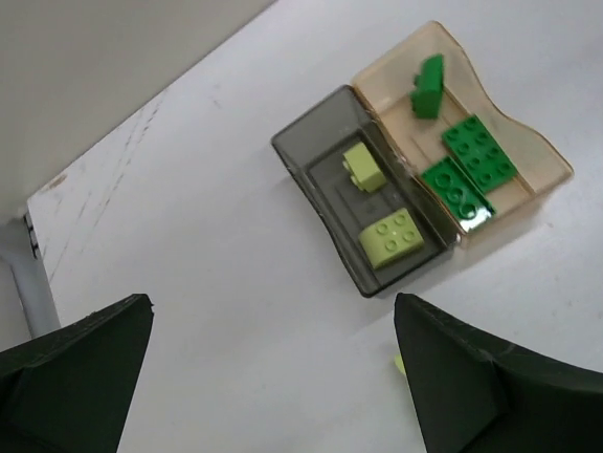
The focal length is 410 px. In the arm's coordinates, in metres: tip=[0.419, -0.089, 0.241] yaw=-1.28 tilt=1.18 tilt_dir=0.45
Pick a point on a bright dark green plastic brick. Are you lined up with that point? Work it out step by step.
Bright dark green plastic brick: pixel (478, 154)
Where the gripper would land, going straight down: (373, 339)
Offset right in the picture ≈ 0.099 m
Offset up in the picture ≈ 0.145 m
Picture right, in the arm's axes = (cos(yaw), sin(yaw)) = (cos(-1.28), sin(-1.28)) = (0.287, -0.958)
Picture up, in the arm's axes = (-sin(yaw), cos(yaw)) = (0.958, 0.287)
Move = offset right × picture right + offset up × picture up = 0.099 × (0.287, -0.958) + 0.145 × (0.958, 0.287) = (0.167, -0.053) m
Target = tip + move = (0.419, -0.089) + (0.167, -0.053) = (0.586, -0.142) m
Length of the move = √(0.167² + (-0.053)²) = 0.175 m
Lined up (within 0.02 m)? 0.175 ≥ 0.02, so no
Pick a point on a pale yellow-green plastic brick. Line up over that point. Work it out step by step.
Pale yellow-green plastic brick: pixel (391, 238)
Where the gripper would land, going straight down: (373, 339)
Offset right in the picture ≈ 0.024 m
Offset up in the picture ≈ 0.080 m
Picture right, in the arm's axes = (cos(yaw), sin(yaw)) = (cos(-1.28), sin(-1.28)) = (0.287, -0.958)
Picture up, in the arm's axes = (-sin(yaw), cos(yaw)) = (0.958, 0.287)
Move = offset right × picture right + offset up × picture up = 0.024 × (0.287, -0.958) + 0.080 × (0.958, 0.287) = (0.084, 0.000) m
Target = tip + move = (0.419, -0.089) + (0.084, 0.000) = (0.503, -0.089) m
Length of the move = √(0.084² + 0.000²) = 0.084 m
Lined up to begin with (within 0.02 m)? 0.084 ≥ 0.02, so no
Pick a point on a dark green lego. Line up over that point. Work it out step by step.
Dark green lego: pixel (425, 99)
Where the gripper would land, going straight down: (373, 339)
Offset right in the picture ≈ 0.062 m
Offset up in the picture ≈ 0.191 m
Picture right, in the arm's axes = (cos(yaw), sin(yaw)) = (cos(-1.28), sin(-1.28)) = (0.287, -0.958)
Picture up, in the arm's axes = (-sin(yaw), cos(yaw)) = (0.958, 0.287)
Move = offset right × picture right + offset up × picture up = 0.062 × (0.287, -0.958) + 0.191 × (0.958, 0.287) = (0.201, -0.005) m
Target = tip + move = (0.419, -0.089) + (0.201, -0.005) = (0.620, -0.094) m
Length of the move = √(0.201² + (-0.005)²) = 0.201 m
Lined up to begin with (within 0.02 m)? 0.201 ≥ 0.02, so no
